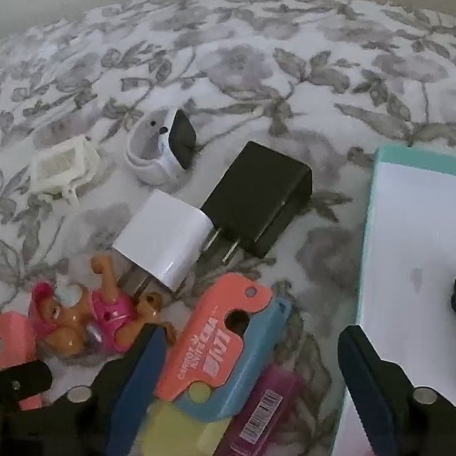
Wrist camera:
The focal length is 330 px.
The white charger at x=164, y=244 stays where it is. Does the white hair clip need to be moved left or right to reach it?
right

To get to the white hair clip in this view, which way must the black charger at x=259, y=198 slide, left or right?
left

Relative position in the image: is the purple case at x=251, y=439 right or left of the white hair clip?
right

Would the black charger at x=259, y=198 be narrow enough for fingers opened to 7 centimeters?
Yes

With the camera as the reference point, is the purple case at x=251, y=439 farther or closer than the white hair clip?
closer

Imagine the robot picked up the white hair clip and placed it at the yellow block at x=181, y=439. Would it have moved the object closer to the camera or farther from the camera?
closer

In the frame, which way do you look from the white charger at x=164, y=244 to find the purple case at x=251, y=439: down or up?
down

